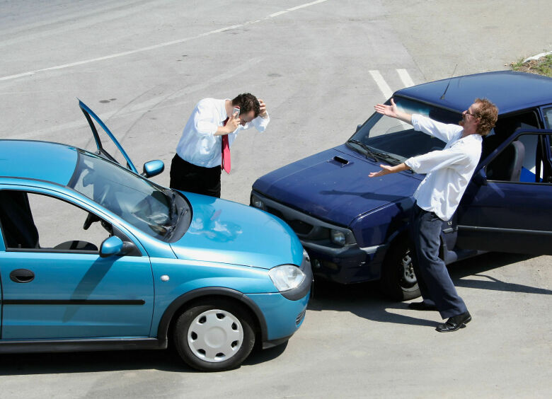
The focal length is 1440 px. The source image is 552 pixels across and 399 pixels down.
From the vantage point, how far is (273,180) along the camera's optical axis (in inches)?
561

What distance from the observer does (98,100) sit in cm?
2503

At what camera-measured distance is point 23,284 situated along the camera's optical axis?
1009cm

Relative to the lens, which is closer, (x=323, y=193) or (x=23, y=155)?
(x=23, y=155)

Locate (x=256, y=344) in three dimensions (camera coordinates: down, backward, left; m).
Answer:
(1.14, -11.32, 0.15)

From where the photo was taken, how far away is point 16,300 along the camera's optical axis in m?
10.1

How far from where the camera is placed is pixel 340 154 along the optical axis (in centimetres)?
1508

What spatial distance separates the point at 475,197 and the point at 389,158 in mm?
1469

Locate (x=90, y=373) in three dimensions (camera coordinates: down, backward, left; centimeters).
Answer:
(132, -1095, 141)

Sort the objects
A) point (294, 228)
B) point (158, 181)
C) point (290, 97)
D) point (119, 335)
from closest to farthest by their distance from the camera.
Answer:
1. point (119, 335)
2. point (294, 228)
3. point (158, 181)
4. point (290, 97)

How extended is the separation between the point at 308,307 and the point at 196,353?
274 centimetres

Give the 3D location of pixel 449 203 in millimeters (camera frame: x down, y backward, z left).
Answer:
(33, -12227, -1474)

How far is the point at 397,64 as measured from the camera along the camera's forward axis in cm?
2962

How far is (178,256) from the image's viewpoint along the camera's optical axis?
10.4 m

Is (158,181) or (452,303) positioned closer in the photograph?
(452,303)

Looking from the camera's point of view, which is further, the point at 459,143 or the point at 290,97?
the point at 290,97

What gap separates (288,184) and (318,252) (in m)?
1.44

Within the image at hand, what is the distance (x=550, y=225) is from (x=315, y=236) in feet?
7.15

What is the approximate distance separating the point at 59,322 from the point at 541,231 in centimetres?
491

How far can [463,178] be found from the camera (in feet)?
40.2

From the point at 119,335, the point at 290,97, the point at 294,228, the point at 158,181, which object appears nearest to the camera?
the point at 119,335

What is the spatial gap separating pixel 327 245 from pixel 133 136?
9.56 metres

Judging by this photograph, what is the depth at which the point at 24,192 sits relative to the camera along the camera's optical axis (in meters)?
10.5
